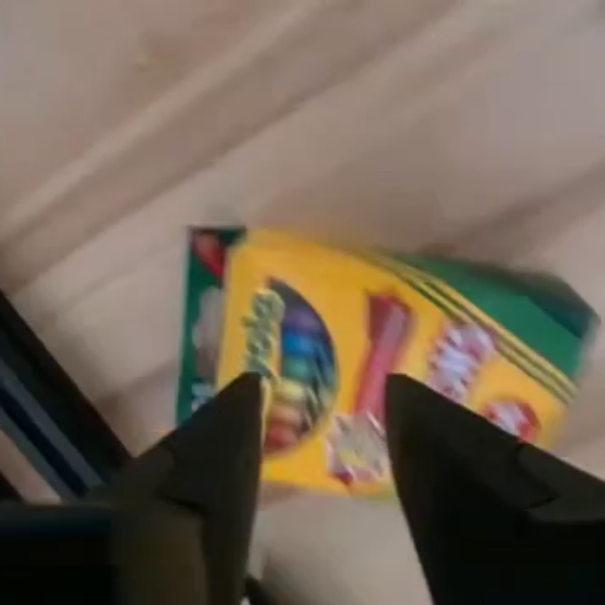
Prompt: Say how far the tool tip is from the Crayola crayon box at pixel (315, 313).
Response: 37 mm.

